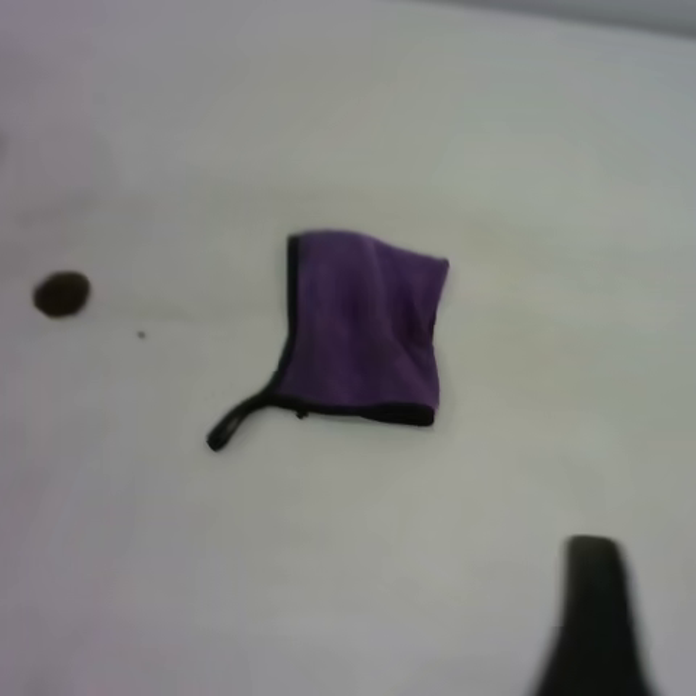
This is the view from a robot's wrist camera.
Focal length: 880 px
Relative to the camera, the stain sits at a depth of 57.8 centimeters.
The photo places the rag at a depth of 57.3 centimeters.
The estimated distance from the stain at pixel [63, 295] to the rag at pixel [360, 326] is 19.4 centimeters.
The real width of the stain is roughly 3.5 centimeters.
